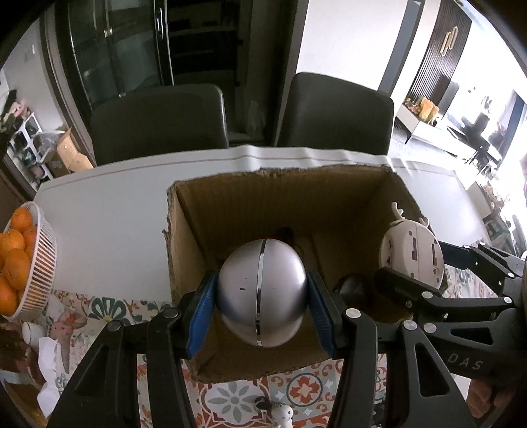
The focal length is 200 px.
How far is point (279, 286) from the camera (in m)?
0.095
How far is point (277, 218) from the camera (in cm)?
22.9
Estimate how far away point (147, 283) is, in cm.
25.1
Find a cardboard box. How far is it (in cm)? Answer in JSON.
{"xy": [335, 210], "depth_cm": 24.2}
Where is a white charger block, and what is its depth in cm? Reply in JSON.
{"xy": [410, 250], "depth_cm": 11.6}
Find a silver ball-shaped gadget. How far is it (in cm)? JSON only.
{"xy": [262, 284], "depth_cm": 9.5}
